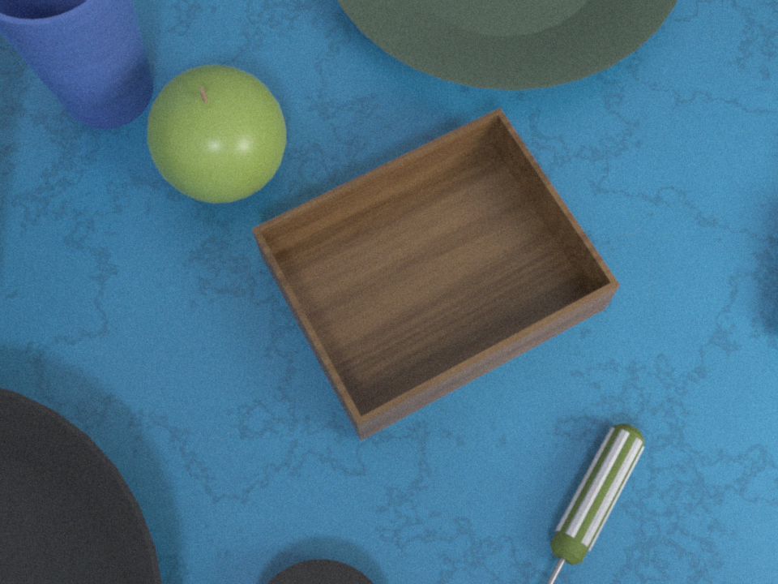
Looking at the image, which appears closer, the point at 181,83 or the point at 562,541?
the point at 562,541

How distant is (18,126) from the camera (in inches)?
21.50

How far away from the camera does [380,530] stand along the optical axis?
465 millimetres

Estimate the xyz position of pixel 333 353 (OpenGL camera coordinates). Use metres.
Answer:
(-0.029, -0.032, -0.494)

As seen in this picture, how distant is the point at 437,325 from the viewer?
0.499 meters

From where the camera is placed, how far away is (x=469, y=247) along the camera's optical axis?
0.514m

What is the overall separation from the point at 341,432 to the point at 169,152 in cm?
16.7

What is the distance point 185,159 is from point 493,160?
0.172 m

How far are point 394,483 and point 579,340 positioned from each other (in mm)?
124

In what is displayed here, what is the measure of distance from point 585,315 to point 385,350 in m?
0.106

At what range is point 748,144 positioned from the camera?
539mm

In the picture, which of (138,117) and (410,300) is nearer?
(410,300)

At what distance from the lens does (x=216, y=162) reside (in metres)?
0.474

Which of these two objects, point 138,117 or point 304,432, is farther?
point 138,117

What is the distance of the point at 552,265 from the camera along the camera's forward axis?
510 millimetres

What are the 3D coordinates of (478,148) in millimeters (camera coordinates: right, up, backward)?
(51, 81, -531)

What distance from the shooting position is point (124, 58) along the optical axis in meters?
0.494
